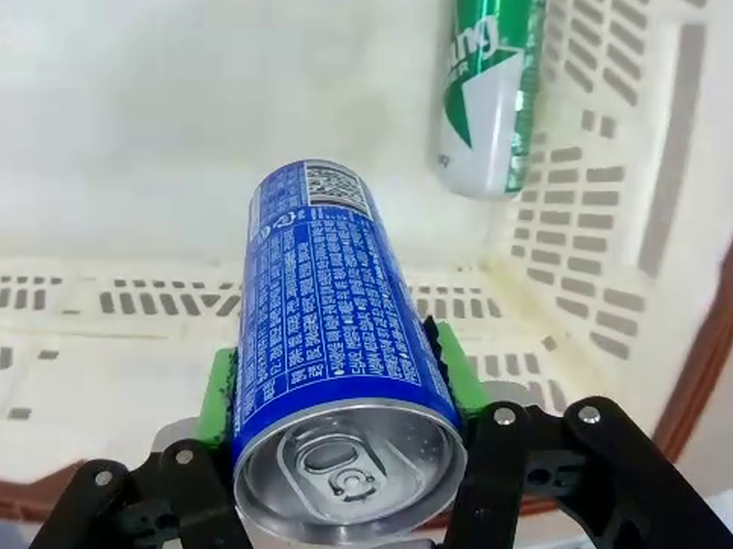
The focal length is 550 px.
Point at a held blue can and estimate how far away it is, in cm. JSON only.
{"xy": [333, 341], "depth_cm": 11.4}
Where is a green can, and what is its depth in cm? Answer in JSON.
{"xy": [489, 75], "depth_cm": 26.7}
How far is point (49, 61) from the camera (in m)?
0.289
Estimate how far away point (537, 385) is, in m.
0.236
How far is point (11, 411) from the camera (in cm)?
19.5
